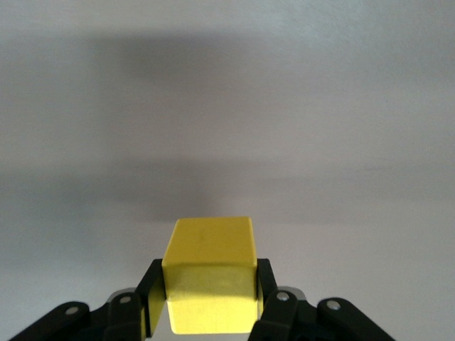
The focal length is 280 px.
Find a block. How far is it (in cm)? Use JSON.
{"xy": [211, 285], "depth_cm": 13.6}
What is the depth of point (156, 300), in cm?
13.1
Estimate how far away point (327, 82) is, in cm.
21.7
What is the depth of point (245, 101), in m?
0.225
